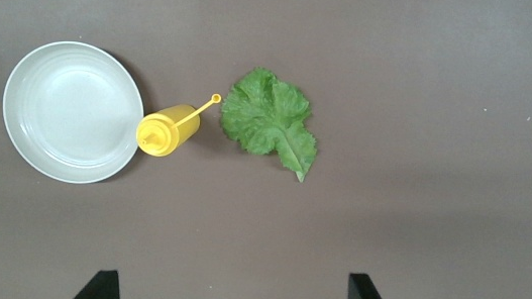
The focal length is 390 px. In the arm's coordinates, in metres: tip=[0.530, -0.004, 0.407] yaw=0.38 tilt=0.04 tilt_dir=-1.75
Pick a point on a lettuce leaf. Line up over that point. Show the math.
Lettuce leaf: at (269, 121)
Where the gripper would land: (258, 141)
Gap right in the image ≈ 0.015 m
Gap up in the image ≈ 0.026 m
Image right, in the arm's axes = (cos(yaw), sin(yaw)) = (cos(0.38), sin(0.38)) = (0.929, 0.371)
Image up, in the arm's axes = (-sin(yaw), cos(yaw)) = (-0.371, 0.929)
Move = gap right · image right + gap up · image up = 0.015 · (0.929, 0.371) + 0.026 · (-0.371, 0.929) = (0.004, 0.030) m
Target = tip + move = (0.530, -0.004) + (0.004, 0.030) = (0.534, 0.026) m
Distance to move = √(0.004² + 0.030²) = 0.030 m
Lined up to begin with (within 0.02 m)? 0.030 ≥ 0.02, so no
